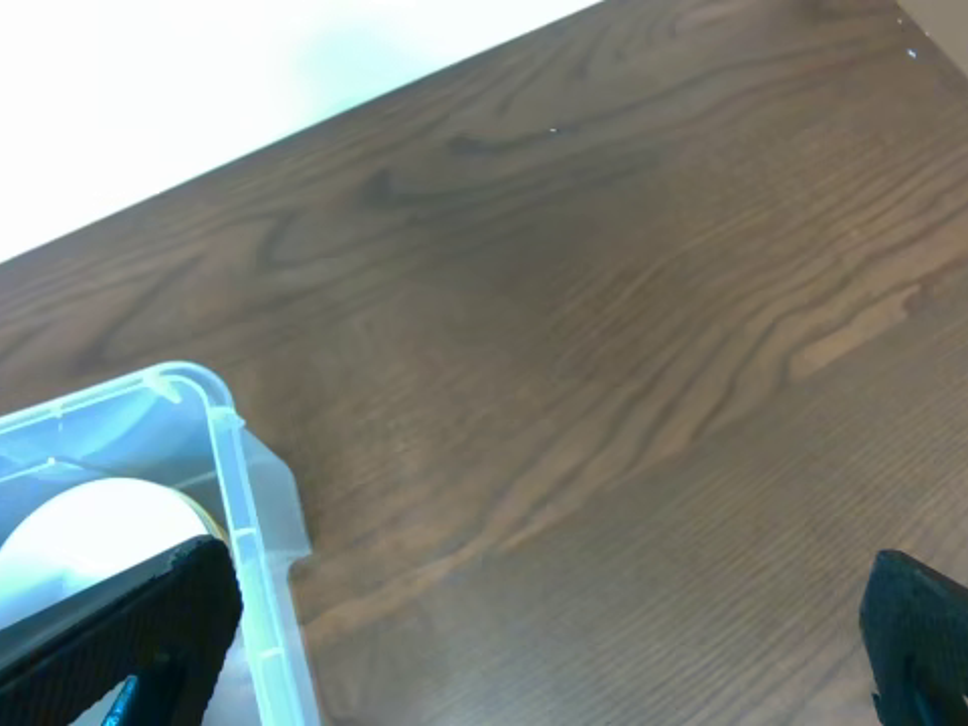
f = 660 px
[request] fingertips to the container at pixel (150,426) under 60cm?
1. Yes
2. No
[reply] 1
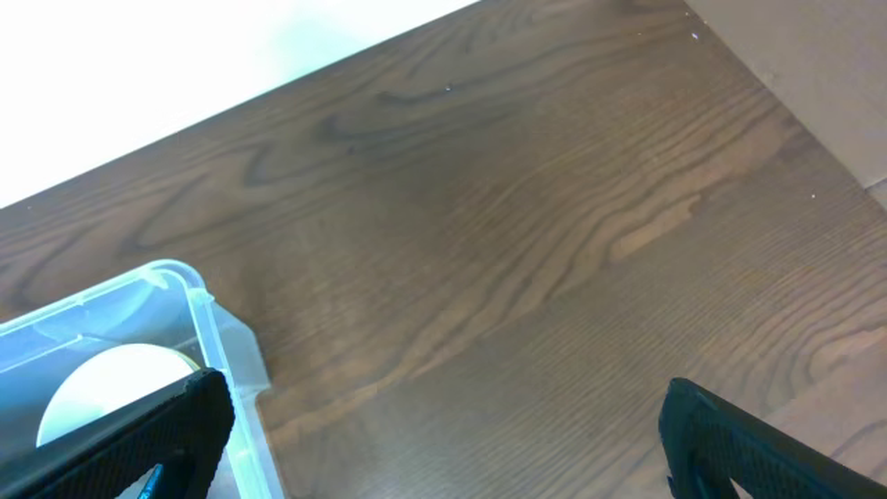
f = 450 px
[request] fingertips to the container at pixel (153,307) under 70cm?
1. No
2. Yes
[reply] 2
